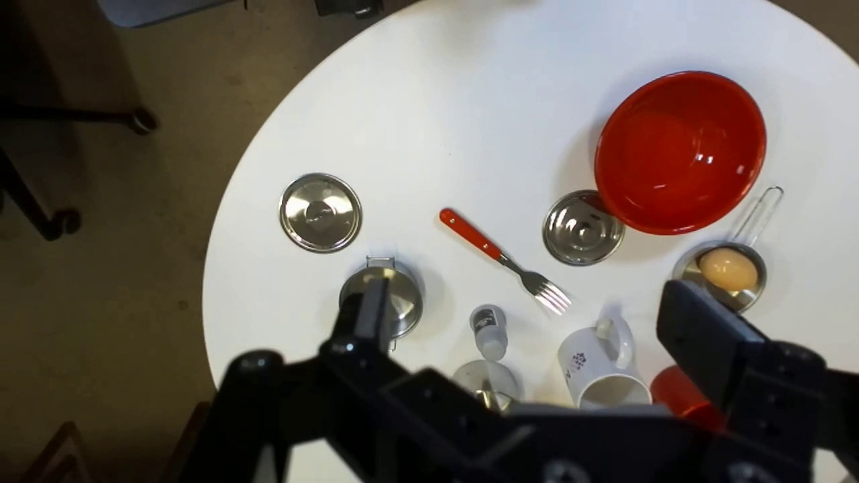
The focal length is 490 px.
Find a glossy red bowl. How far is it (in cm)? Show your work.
Pixel: (681, 154)
Endpoints: (632, 93), (728, 212)
Span in pixels = √((728 - 632)² + (212 - 93)²) = 153 px
Actual span ≈ 15.7 cm
Distance from the camera = focal length × actual span / span in pixels = 490 × 15.7 / 153 = 50.3 cm
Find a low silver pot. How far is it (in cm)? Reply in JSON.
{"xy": [406, 300], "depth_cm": 59.4}
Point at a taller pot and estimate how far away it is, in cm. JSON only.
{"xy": [485, 378], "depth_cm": 62.2}
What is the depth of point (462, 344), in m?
0.643
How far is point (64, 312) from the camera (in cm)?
164.9
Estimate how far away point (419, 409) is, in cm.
8.9
